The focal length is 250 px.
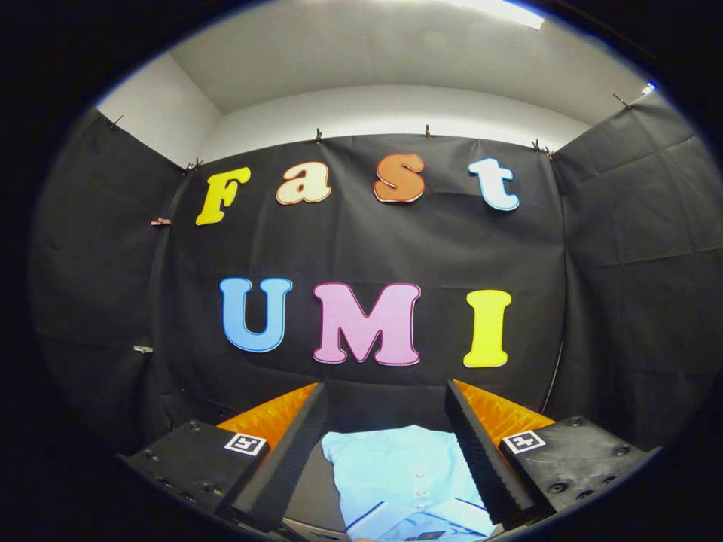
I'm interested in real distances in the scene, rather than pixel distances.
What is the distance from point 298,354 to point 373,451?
0.520 meters

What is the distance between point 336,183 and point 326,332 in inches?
25.95

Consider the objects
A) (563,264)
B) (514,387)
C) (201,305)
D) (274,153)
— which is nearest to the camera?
(514,387)

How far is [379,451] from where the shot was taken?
0.310 metres

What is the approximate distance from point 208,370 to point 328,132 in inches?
55.54

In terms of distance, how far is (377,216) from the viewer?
2.896ft

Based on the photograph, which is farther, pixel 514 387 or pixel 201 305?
pixel 201 305

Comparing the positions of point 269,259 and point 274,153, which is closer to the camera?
point 269,259

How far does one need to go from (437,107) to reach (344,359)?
1559mm

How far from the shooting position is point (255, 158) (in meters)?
1.077

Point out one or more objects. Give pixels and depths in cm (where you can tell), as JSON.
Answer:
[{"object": "collar", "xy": [420, 523]}, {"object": "bright light strip", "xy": [503, 11]}, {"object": "light blue shirt", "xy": [401, 474]}, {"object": "plain white wall", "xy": [390, 113], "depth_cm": 111.4}, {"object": "pale ceiling", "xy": [367, 53]}, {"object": "small black-and-white square marker", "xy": [245, 443]}]

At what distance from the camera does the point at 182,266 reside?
37.38 inches

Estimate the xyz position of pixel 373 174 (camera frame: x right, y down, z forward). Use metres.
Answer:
(0.038, -0.448, 0.925)

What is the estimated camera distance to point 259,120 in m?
1.314

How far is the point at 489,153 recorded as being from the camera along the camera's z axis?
85.9cm

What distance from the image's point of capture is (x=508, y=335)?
2.295 feet

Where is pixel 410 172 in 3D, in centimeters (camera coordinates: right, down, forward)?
(18.6, -45.6, 89.8)

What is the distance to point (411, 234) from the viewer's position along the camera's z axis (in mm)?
846
